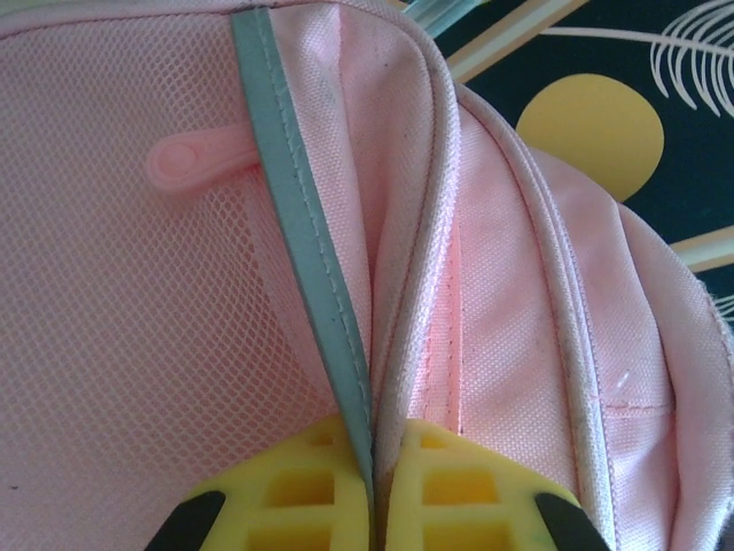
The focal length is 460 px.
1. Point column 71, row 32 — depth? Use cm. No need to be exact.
12 centimeters.
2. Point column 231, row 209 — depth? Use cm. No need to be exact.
10 centimeters.
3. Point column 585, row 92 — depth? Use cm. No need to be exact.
56 centimeters.
